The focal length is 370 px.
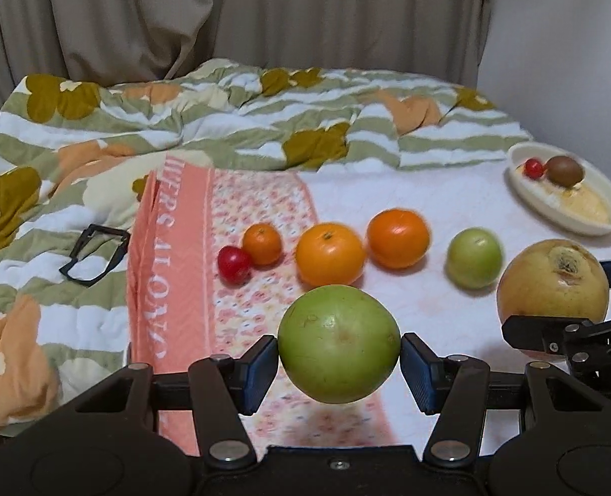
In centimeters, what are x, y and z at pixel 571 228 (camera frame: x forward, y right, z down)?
(37.4, 32.1, -2.6)

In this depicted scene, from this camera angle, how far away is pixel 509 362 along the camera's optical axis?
261mm

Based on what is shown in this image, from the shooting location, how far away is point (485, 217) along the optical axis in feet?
1.30

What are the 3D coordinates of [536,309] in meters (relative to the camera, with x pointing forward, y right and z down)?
(0.167, 0.120, 0.032)

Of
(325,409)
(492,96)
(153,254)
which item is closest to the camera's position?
(325,409)

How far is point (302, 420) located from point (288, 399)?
18mm

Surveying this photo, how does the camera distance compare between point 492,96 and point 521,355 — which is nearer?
point 521,355

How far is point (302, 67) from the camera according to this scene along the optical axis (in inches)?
55.76

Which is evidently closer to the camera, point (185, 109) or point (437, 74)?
point (185, 109)

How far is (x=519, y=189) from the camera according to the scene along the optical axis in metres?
0.42

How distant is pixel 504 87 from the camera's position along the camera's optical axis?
4.001 feet

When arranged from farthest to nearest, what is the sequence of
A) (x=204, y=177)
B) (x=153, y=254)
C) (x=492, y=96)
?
(x=492, y=96)
(x=204, y=177)
(x=153, y=254)

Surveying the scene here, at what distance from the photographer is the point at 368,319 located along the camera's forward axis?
0.447 ft

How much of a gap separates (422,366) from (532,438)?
57 mm

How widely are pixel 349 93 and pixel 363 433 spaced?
1.05 m

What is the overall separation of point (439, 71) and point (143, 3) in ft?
4.15

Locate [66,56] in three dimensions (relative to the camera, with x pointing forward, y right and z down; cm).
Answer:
(102.2, -88.2, -68.8)

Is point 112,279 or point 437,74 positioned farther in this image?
point 437,74

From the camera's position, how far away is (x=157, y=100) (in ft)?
3.14

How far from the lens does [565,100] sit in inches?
37.01

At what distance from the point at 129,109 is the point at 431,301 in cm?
92.4

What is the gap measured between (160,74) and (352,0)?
0.77 m

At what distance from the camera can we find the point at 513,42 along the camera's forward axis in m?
1.10
